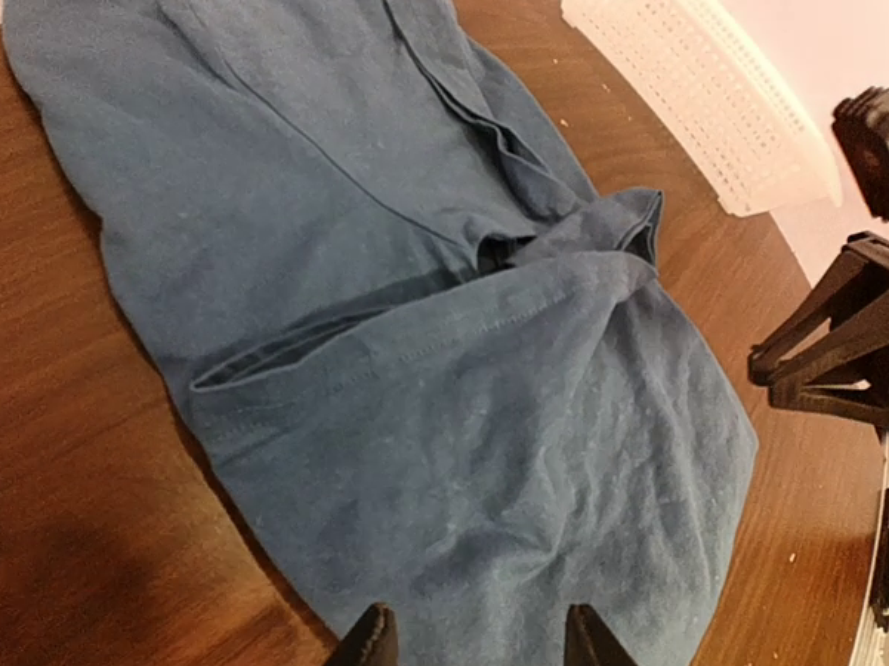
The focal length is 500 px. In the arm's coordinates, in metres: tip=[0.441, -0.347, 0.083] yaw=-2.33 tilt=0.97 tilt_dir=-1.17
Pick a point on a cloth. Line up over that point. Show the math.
Cloth: pixel (468, 444)
Spot straight below the gripper: (369, 608)
Gap right in the image ≈ 0.028 m
Gap up in the image ≈ 0.058 m
Image right, in the arm's axes = (cos(yaw), sin(yaw)) = (cos(-2.33), sin(-2.33)) = (-0.688, -0.725)
Image up, in the arm's axes = (-sin(yaw), cos(yaw)) = (0.725, -0.688)
Move = gap right · image right + gap up · image up = 0.028 · (-0.688, -0.725) + 0.058 · (0.725, -0.688) = (0.023, -0.060) m
New position = tip + move = (0.441, -0.347) + (0.023, -0.060) = (0.464, -0.407) m
Length of the move = √(0.023² + (-0.060)²) = 0.064 m
Lined up already (within 0.02 m)? 0.064 ≥ 0.02, so no
